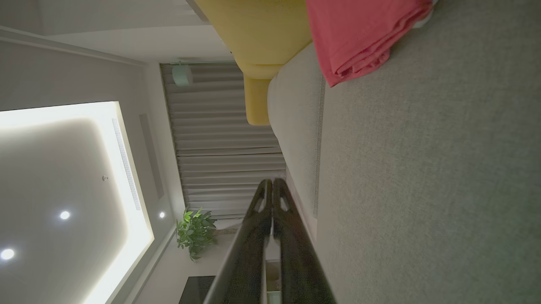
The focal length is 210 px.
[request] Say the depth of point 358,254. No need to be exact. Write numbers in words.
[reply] twenty-three centimetres
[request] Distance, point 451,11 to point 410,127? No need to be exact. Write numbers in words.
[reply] seven centimetres
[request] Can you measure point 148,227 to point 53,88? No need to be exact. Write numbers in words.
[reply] two hundred thirty-two centimetres
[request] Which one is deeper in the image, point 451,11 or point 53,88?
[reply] point 53,88
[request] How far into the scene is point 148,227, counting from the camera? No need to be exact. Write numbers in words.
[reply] three hundred thirty-eight centimetres
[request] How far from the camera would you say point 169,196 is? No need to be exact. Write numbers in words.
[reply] four hundred seventeen centimetres
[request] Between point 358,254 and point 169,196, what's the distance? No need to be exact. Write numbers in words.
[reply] four hundred fifty centimetres
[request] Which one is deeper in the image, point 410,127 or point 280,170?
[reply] point 280,170
